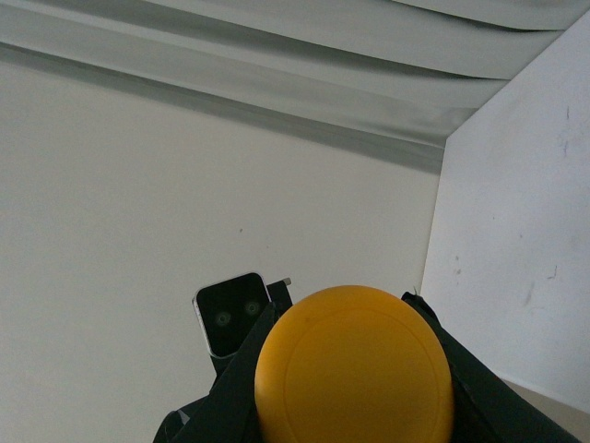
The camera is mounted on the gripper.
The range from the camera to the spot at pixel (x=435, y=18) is 48.4 cm.
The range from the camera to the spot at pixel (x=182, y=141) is 79.3 cm.
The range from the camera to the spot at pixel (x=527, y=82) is 55.7 cm.
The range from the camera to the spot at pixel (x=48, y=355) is 74.3 cm.
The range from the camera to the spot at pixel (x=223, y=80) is 70.2 cm.
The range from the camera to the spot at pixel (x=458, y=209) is 70.5 cm.
